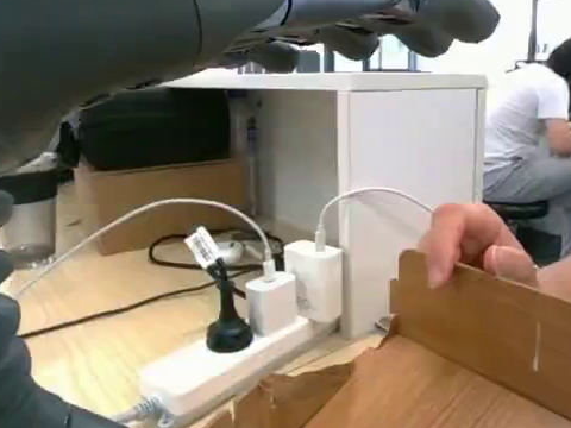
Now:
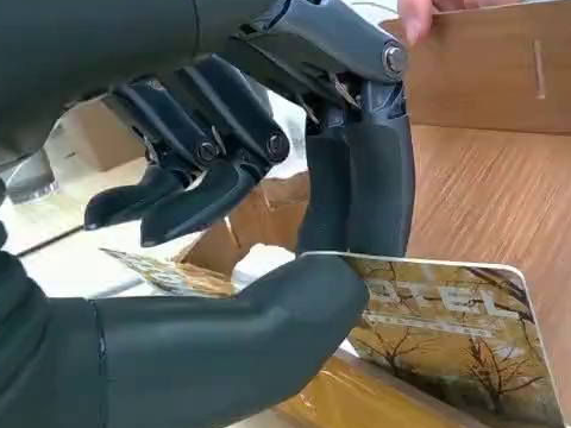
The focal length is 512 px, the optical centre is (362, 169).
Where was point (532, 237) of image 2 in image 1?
out of view
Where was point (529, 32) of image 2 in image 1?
[534, 314]
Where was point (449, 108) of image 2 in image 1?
[450, 342]
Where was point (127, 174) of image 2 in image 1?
[126, 267]
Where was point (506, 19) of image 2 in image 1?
[516, 295]
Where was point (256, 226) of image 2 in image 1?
[255, 422]
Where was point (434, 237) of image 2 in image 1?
out of view
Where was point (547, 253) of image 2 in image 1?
out of view
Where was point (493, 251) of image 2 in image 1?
out of view
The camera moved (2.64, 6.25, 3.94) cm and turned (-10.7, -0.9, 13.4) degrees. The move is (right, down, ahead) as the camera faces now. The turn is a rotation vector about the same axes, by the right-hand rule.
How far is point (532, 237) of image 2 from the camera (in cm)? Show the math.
Same point in image 1: out of view, so can't triangulate
Depth ~ 19.8 cm
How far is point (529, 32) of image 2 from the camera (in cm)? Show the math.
Same point in image 1: (534, 314)
Lens distortion: small
Corrected for the turn = (534, 314) rotated by (10.7, 0.9, -13.4) degrees = (556, 173)
Disparity in y = 173 - 32 = 141 px
Pixels from centre = 173 - 169 = 4 px
Depth = (focal length * move down - pixels from centre * move ahead) / disparity = (512 * 6.25 - 4 * 3.94) / 141 = (3200 - 15.76) / 141 = 3184.24 / 141 = 22.6 cm
